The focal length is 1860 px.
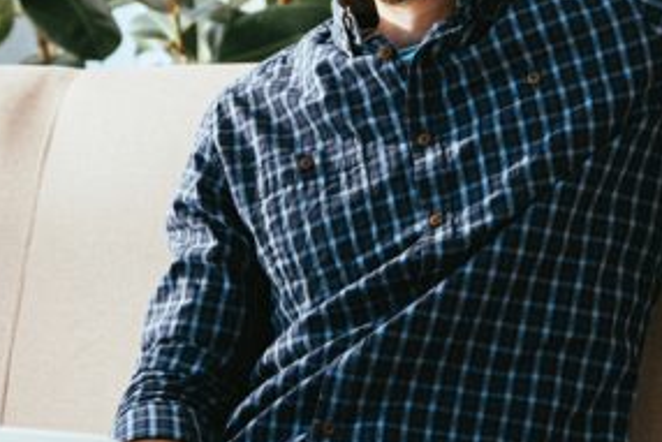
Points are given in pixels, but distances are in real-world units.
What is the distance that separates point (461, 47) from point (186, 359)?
0.37 metres

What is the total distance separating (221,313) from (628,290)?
379 mm

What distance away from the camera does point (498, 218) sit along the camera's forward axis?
152 cm

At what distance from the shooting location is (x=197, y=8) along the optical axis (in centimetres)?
271

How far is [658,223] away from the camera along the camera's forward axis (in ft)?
5.06

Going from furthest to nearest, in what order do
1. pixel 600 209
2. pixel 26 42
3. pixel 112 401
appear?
pixel 26 42 → pixel 112 401 → pixel 600 209

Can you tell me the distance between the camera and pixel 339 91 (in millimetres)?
1656

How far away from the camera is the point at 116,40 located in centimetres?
279

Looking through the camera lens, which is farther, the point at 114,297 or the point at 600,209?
the point at 114,297

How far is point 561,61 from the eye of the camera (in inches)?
61.4

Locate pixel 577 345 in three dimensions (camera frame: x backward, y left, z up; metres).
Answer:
(-1.50, -0.20, -0.10)

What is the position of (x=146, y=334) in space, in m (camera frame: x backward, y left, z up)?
(-1.70, 0.17, -0.10)

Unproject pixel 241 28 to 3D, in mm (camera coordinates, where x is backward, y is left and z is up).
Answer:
(-2682, 129, 278)

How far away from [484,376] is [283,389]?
0.61 feet

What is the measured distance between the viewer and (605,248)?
4.95 feet

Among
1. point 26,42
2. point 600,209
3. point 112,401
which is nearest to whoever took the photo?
point 600,209

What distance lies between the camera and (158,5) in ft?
9.01

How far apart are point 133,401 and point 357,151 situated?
0.30 metres

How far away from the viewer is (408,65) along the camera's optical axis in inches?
63.6

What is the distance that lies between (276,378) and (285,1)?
1489 millimetres

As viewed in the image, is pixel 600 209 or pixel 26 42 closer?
pixel 600 209

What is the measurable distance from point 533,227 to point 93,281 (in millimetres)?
556
